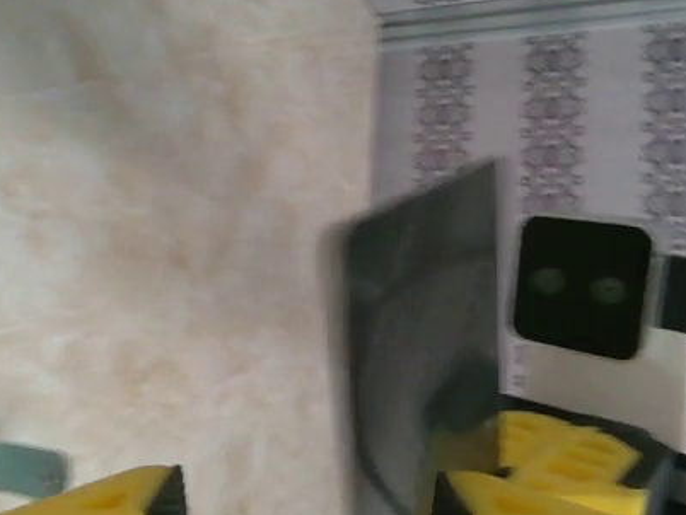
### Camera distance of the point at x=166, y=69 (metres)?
0.414 metres

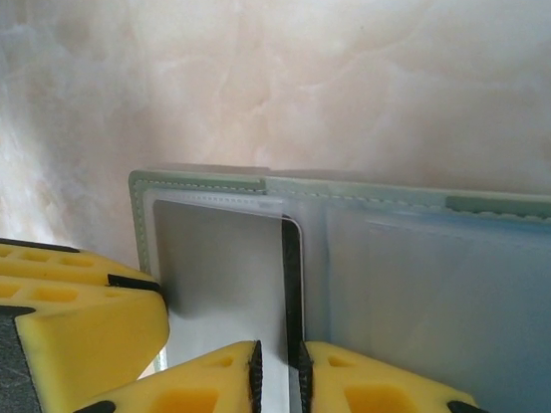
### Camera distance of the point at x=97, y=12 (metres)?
0.126 metres

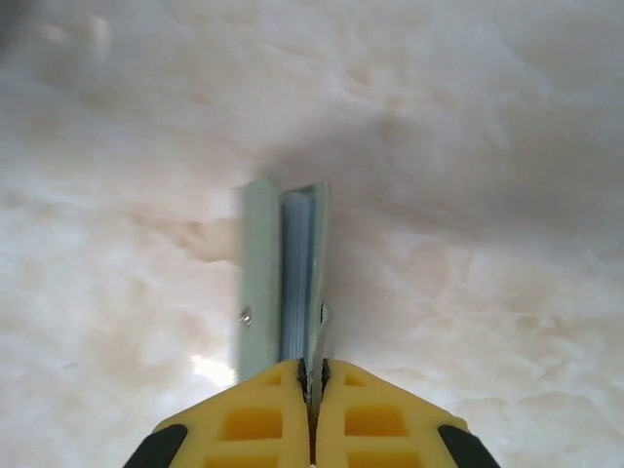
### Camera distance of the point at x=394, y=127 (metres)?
0.181 metres

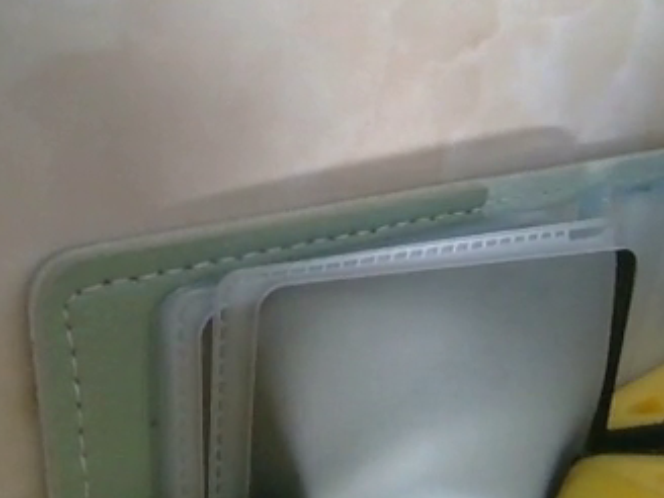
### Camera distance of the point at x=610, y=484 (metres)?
0.105 metres

